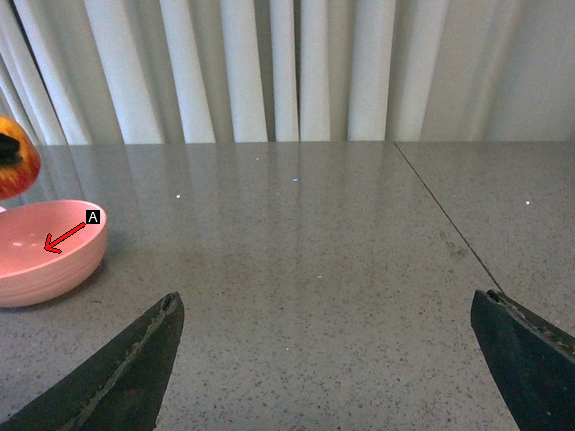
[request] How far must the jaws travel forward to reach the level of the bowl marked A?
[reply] About 24.2 cm.
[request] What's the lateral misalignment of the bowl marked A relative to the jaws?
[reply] 27.2 cm to the left to line up with the bowl marked A.
